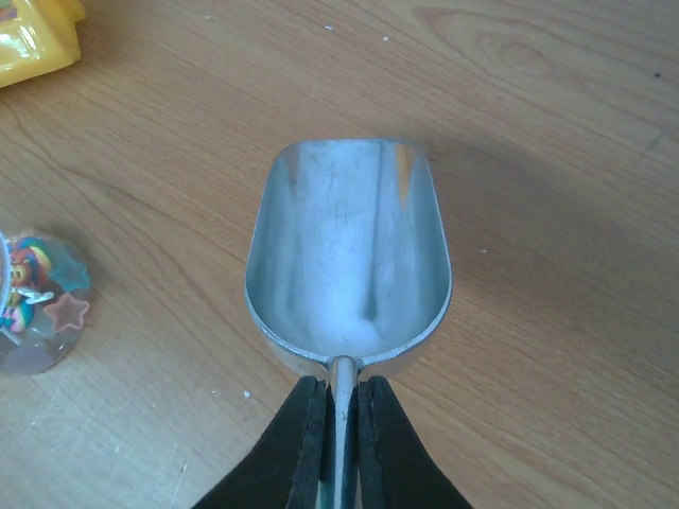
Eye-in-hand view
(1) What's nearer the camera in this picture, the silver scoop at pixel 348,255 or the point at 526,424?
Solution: the silver scoop at pixel 348,255
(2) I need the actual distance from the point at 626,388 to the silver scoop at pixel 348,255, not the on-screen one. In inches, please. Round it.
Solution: 6in
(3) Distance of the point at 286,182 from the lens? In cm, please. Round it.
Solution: 15cm
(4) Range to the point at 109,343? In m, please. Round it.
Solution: 0.22m
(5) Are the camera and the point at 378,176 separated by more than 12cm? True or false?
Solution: true
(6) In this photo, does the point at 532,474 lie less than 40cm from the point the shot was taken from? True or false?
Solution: true
